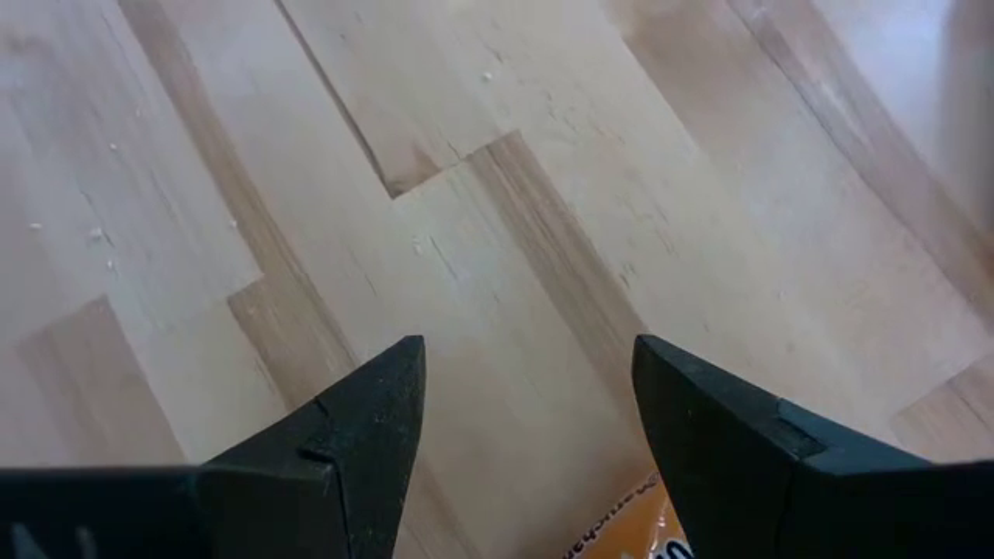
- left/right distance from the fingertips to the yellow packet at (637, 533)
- right: 2.7 centimetres
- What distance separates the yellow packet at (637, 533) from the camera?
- 12.9 centimetres
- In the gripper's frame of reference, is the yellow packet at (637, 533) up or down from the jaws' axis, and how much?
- down: 5.1 centimetres
